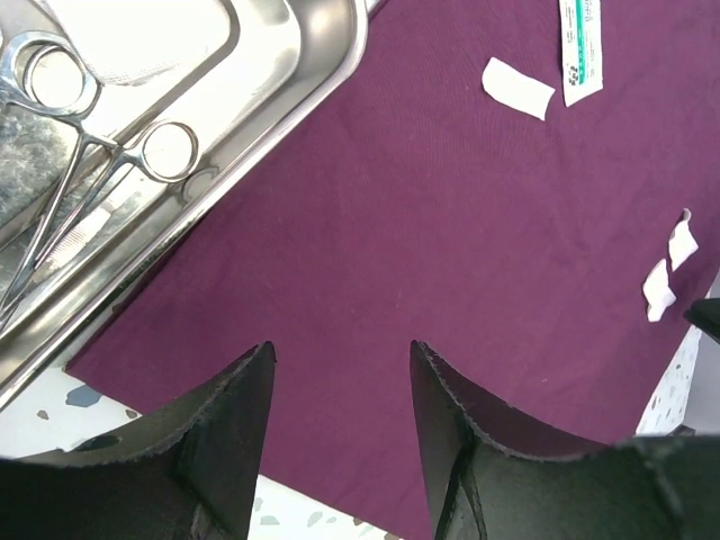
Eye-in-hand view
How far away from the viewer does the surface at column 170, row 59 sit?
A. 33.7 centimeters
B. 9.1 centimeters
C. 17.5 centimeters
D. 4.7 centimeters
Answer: C.
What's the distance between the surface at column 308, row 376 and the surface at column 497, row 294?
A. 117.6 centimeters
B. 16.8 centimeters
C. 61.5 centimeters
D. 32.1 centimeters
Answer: B.
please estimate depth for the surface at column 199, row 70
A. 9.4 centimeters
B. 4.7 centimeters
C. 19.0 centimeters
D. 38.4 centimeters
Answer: C.
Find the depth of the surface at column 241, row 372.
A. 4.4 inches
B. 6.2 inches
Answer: A.
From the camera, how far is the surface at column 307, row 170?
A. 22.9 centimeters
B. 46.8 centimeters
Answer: A.
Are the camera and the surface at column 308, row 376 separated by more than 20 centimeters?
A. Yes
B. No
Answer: A.
